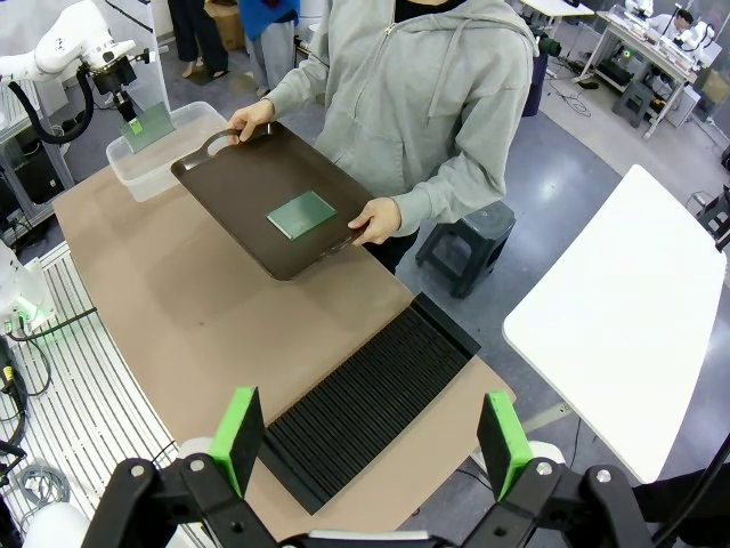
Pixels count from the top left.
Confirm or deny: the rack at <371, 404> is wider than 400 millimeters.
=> no
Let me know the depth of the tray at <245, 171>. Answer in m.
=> Close to 0.832 meters.
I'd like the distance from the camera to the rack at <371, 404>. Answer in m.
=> Approximately 0.772 meters.
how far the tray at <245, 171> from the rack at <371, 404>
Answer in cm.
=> It's about 54.5 centimeters.
